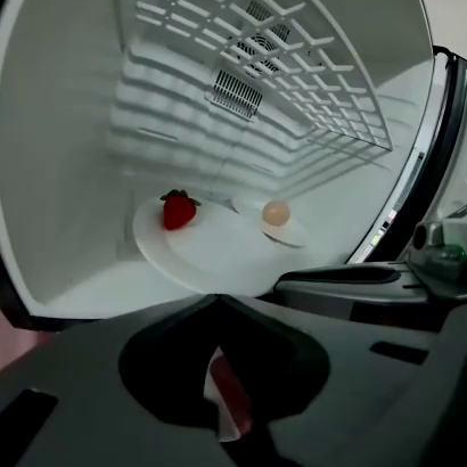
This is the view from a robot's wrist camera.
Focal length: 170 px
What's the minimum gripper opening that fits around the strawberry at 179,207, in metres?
0.030 metres
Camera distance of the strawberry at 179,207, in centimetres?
15.8 centimetres
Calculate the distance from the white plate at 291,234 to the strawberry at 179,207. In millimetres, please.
192 millimetres
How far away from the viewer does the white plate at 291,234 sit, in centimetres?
26.6 centimetres
